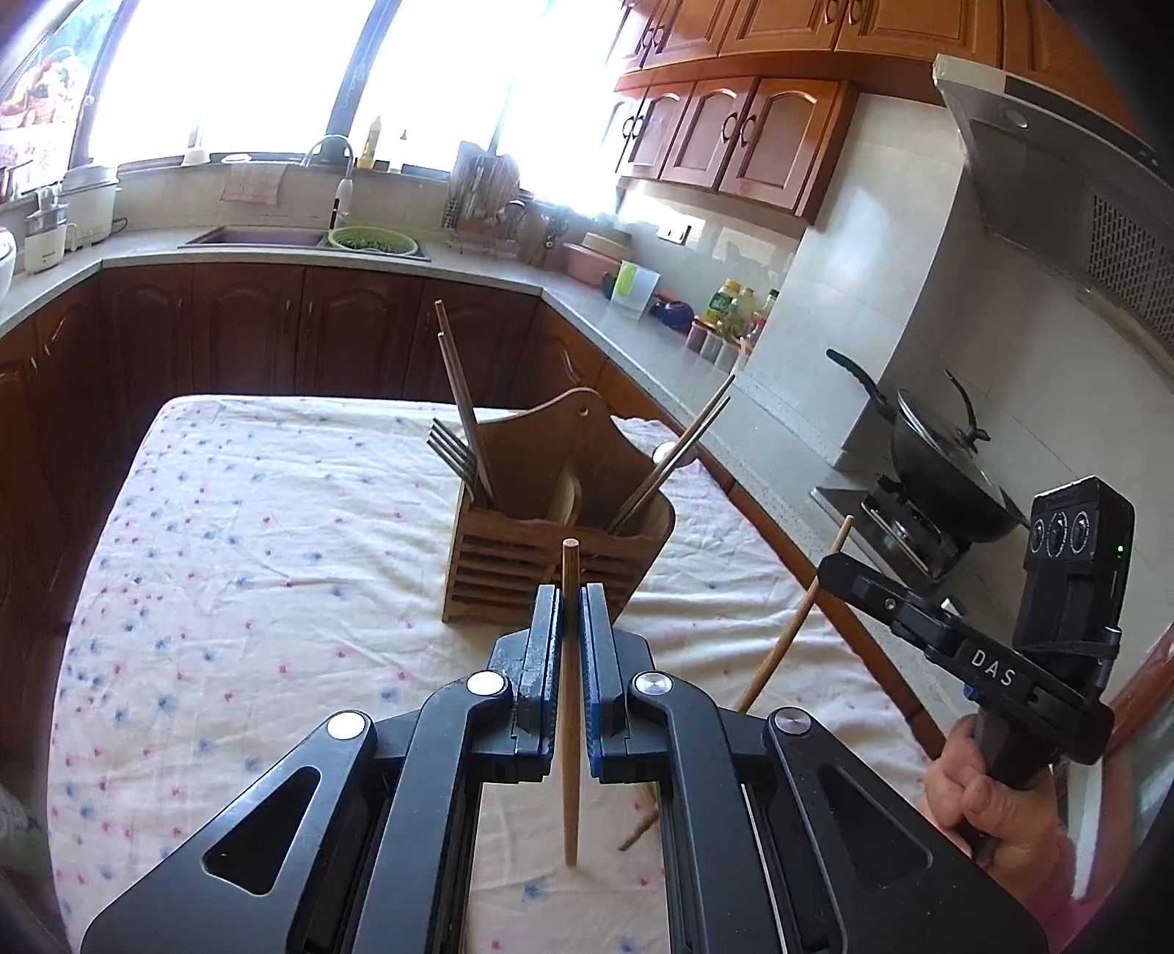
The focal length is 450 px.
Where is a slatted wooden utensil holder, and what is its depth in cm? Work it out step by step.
Pixel: (507, 551)
Endpoints: (460, 497), (673, 523)
Size in the image = sqrt((673 - 460)^2 + (523 - 497)^2) = 215 px
Real size: about 14.4 cm
Depth = focal length * real size / size in the image = 450 * 14.4 / 215 = 30.1 cm
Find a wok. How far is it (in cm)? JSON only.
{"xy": [935, 455], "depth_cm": 50.1}
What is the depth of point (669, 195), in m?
1.517
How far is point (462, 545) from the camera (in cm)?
29.0
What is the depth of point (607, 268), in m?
1.538
